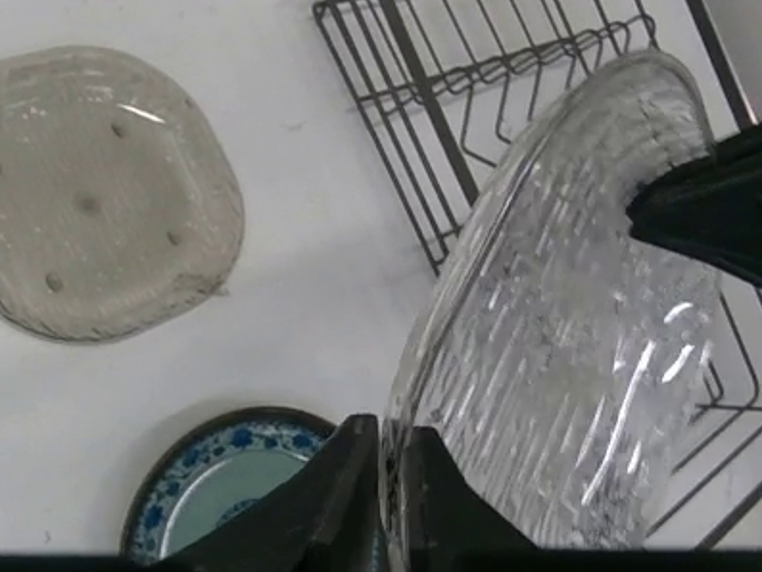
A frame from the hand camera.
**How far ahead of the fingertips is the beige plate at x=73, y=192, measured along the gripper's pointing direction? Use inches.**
8.7 inches

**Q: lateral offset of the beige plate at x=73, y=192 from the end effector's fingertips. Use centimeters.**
Left: 17.1 centimeters

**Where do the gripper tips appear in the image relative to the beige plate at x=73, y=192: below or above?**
Below

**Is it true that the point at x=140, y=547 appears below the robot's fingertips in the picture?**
Yes

